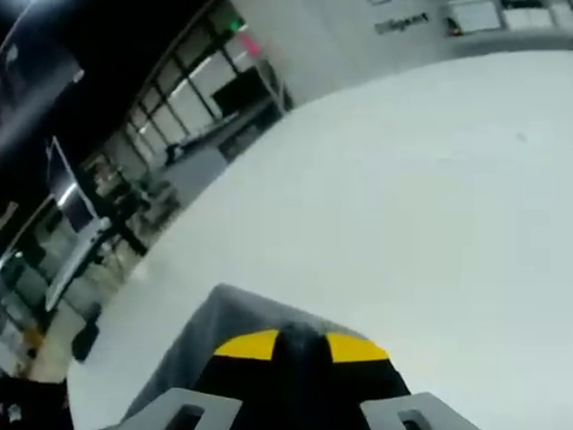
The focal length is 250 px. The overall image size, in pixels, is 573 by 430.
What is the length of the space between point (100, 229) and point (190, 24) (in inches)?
153.41

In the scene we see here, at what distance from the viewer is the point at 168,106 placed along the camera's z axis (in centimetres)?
422.7

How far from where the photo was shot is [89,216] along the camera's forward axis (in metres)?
0.46

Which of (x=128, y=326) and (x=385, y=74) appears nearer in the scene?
(x=128, y=326)

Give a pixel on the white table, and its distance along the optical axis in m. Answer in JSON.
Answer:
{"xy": [470, 206], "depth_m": 0.184}

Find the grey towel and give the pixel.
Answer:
(236, 314)

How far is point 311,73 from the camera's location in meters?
2.22

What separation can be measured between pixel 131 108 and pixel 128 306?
561.6 cm

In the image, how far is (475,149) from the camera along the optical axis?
0.765 ft

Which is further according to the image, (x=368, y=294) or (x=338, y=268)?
(x=338, y=268)

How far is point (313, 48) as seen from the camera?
2031mm

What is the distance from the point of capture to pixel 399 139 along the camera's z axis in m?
0.34

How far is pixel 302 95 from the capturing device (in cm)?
241.8

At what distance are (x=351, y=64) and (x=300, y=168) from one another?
214.9cm

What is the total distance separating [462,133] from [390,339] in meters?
0.28

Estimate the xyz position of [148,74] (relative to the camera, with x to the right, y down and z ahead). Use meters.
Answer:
(-2.603, -2.615, 3.696)

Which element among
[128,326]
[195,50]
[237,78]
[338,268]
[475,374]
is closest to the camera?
[475,374]

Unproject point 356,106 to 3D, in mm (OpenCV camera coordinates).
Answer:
(181, -285, 602)

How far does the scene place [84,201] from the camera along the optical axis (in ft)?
1.44
